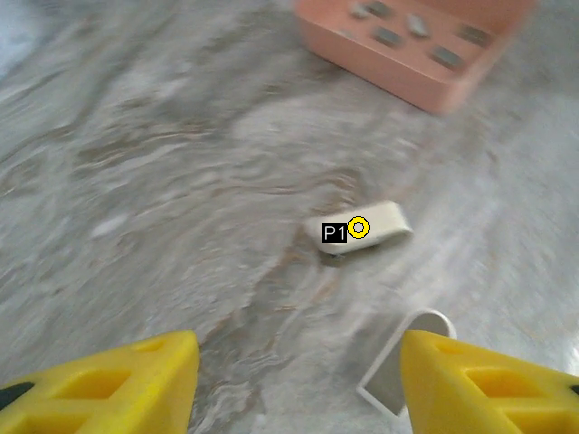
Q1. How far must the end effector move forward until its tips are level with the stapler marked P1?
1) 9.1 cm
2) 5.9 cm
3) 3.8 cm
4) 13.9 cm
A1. 4) 13.9 cm

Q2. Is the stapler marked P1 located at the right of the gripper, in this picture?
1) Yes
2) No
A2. 1) Yes

